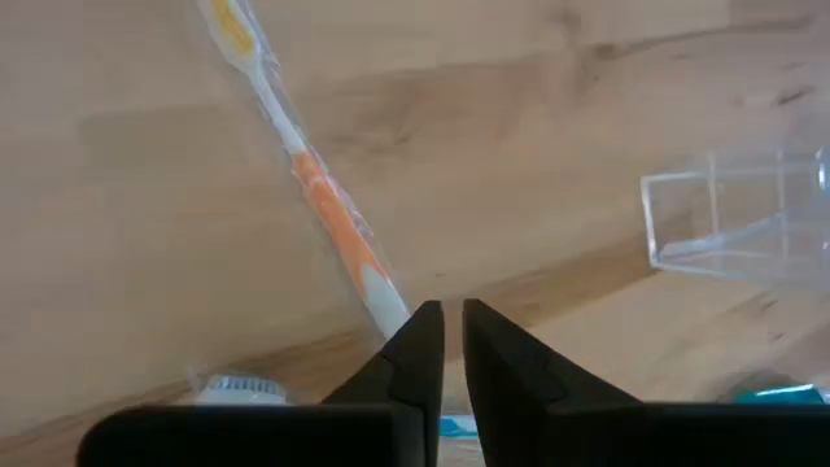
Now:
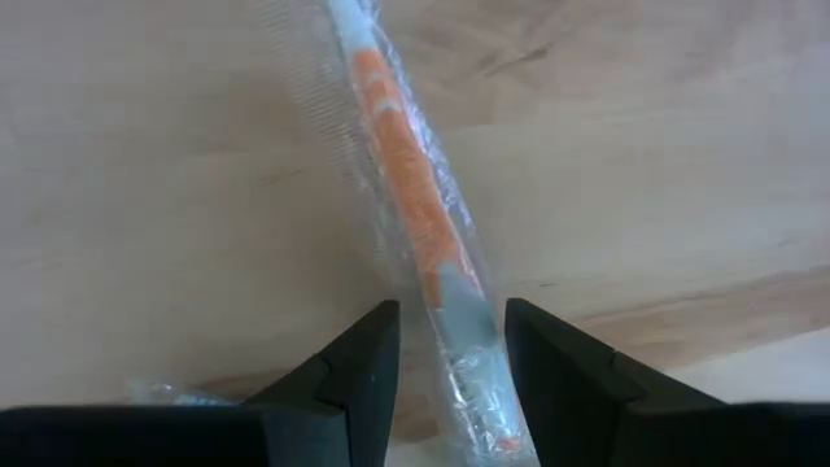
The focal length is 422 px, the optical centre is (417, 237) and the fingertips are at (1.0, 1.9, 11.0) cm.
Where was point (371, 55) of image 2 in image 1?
[305, 156]
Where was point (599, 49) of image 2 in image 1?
[440, 133]
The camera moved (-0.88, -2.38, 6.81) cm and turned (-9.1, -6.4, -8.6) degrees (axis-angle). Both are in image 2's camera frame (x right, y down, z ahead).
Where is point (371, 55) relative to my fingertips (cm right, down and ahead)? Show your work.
In image 1: (305, 156)
Lens distortion: small, but the point shifts too little to triangulate reliably
Depth by eye: about 9.0 cm
Right of the camera = (x - centre x) * depth / focal length = (371 - 417) * 9.0 / 422 = -1.0 cm
Down from the camera = (y - centre y) * depth / focal length = (55 - 237) * 9.0 / 422 = -3.9 cm
From the fingertips = (right, down, depth) - fingertips = (-1.0, -3.9, 9.0) - (1.0, 1.9, 11.0) = (-2.0, -5.8, -2.0) cm
Would the fingertips close on that exact spot? no
